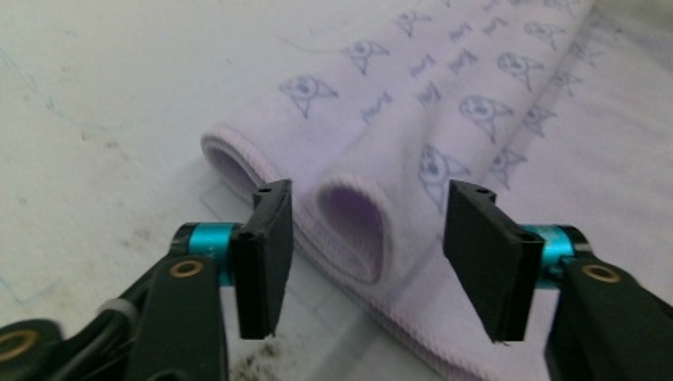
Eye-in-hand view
Need to know if point x=32, y=307 is further from the camera than point x=205, y=78. No.
What distance is the towel at pixel x=443, y=119 from the camera at (cm)? If it isn't there, say 'absent'. 17.4 centimeters.
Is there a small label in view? No.
What depth would a depth sensor at the camera report for point x=527, y=359 (cm)? 11.7 centimeters.
